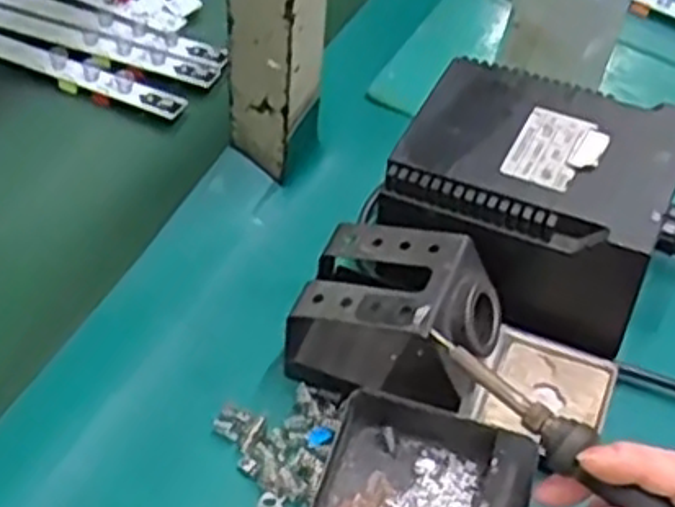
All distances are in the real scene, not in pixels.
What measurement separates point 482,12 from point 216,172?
26.4cm

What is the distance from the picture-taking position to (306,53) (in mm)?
507

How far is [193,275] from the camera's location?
1.716 feet

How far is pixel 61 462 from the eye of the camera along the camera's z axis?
44.4 centimetres

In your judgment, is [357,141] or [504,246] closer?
[504,246]

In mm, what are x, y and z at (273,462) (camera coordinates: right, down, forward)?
(-31, 100, 442)

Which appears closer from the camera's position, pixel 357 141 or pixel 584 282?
pixel 584 282

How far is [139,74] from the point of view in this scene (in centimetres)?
62.3

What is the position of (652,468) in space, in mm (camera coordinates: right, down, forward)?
(122, 83, 357)

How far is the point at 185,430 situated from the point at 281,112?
188mm

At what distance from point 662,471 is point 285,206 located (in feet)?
0.938

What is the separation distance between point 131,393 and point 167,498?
60 millimetres

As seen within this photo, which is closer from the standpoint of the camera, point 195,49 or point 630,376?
point 630,376

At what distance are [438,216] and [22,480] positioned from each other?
0.800 feet

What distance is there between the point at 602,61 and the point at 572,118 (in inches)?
4.26

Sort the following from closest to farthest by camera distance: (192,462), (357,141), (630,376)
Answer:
(192,462), (630,376), (357,141)

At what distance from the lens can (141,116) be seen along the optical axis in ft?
1.974

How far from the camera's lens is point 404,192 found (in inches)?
18.89

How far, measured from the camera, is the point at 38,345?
0.493 m

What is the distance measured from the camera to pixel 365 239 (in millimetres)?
469

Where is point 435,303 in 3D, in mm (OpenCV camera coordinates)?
(45, 23, 431)

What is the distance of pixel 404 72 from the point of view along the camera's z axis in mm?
634

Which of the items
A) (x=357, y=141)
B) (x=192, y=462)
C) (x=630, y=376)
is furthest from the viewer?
(x=357, y=141)
